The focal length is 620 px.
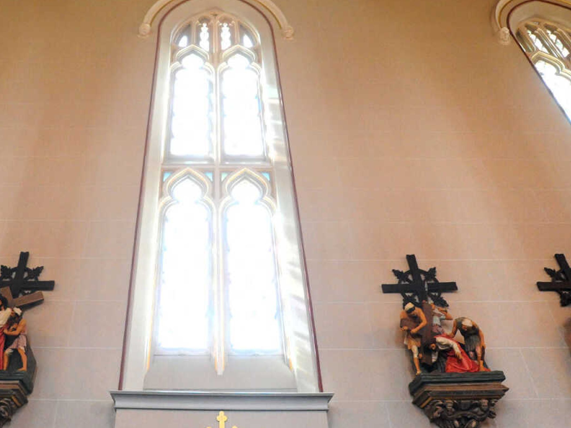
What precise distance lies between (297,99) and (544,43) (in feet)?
11.4

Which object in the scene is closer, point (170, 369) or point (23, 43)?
point (170, 369)

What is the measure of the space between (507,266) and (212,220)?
243 centimetres

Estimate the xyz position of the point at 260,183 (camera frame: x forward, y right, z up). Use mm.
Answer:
(5706, -236, 282)

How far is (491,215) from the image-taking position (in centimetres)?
572

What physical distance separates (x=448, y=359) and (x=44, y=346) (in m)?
2.84

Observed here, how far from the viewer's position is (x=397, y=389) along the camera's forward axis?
457cm

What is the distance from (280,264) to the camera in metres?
5.15

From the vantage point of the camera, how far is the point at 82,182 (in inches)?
214

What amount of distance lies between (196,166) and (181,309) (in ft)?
4.96

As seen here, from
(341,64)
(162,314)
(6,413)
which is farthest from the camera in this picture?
(341,64)

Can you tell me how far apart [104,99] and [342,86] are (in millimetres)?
2518

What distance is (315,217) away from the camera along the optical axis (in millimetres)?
5459

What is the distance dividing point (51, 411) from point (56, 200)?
6.14 feet

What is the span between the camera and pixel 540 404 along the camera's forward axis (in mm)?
4649

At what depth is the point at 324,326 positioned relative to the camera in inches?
189

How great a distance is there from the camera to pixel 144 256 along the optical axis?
5.00 m

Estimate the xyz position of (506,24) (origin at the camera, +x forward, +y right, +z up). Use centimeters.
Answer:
(786, 267, 232)

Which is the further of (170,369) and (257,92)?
(257,92)

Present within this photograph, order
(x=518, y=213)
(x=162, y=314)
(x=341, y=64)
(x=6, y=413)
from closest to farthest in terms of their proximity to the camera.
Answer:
1. (x=6, y=413)
2. (x=162, y=314)
3. (x=518, y=213)
4. (x=341, y=64)

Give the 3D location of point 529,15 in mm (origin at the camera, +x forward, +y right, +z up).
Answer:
(8204, 3061, 2533)

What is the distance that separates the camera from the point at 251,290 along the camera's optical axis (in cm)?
501

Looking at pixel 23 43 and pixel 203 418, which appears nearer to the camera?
pixel 203 418
